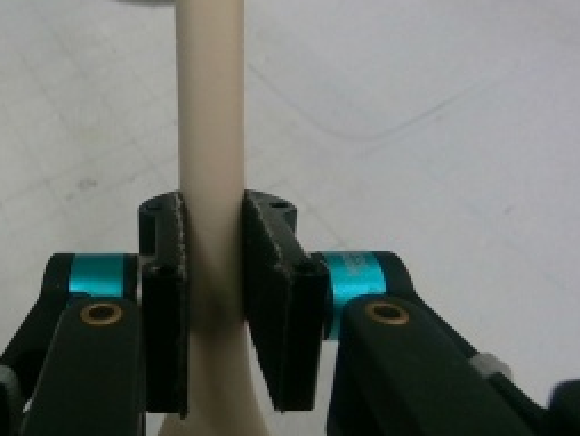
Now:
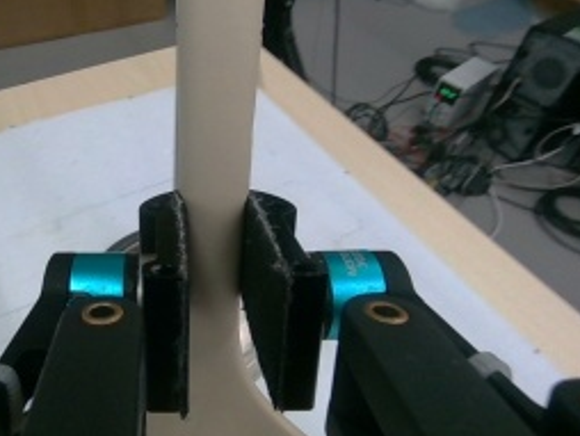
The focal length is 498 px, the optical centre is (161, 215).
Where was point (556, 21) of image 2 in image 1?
out of view
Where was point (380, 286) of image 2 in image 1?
on the gripper
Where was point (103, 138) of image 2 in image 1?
out of view
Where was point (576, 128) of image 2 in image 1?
out of view
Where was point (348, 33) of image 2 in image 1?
out of view
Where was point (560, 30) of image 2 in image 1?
out of view
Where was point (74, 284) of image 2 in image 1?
on the gripper
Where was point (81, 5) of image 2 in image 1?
out of view
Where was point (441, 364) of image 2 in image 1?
on the gripper
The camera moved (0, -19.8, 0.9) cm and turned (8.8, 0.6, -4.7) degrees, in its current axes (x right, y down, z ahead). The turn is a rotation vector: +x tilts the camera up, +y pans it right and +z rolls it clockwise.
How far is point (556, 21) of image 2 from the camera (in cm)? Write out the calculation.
Match in image 1: out of view, so can't triangulate
Estimated depth ≈ 127.0 cm
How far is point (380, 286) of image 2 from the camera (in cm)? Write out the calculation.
Match in image 1: it moves with the camera, so can't triangulate
Estimated depth ≈ 7.6 cm
